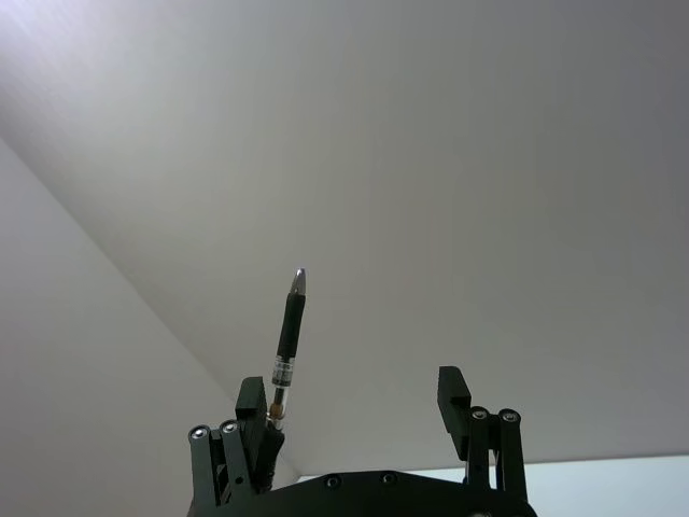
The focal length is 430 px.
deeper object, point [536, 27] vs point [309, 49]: Point [309, 49].
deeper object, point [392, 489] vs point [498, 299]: Point [498, 299].
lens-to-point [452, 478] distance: 57.0 centimetres.
